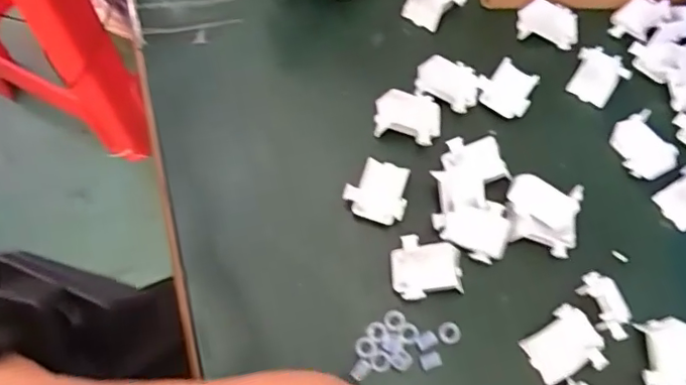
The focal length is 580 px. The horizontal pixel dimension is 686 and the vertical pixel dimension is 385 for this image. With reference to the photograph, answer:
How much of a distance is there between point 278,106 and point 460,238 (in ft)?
0.397

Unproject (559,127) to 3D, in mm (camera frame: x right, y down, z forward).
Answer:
(122, -37, 314)

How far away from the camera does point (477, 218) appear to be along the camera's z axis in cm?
27.9

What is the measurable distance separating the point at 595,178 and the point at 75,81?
846 millimetres

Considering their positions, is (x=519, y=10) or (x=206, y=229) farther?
(x=519, y=10)

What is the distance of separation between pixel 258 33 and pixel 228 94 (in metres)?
0.044

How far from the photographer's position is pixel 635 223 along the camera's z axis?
293 mm

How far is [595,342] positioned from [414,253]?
0.306ft

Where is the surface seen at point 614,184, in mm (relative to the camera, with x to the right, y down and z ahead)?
(148, -4, 301)

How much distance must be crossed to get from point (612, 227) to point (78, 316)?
0.831ft

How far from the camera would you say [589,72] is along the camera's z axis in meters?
0.318

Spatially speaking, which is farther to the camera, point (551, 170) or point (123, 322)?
point (551, 170)

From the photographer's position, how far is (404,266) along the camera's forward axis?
0.894ft

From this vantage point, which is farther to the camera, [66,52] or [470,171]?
[66,52]

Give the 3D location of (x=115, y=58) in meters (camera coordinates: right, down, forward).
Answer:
(-0.358, -0.213, 0.941)

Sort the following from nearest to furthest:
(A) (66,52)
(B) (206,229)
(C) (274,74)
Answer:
(B) (206,229)
(C) (274,74)
(A) (66,52)

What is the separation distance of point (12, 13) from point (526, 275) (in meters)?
1.024

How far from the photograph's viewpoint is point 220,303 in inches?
10.75

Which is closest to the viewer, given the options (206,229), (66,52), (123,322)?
(123,322)

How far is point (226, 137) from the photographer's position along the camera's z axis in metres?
0.305

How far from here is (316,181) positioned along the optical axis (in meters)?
0.300

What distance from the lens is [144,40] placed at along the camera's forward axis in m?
0.322

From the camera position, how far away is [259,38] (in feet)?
1.092
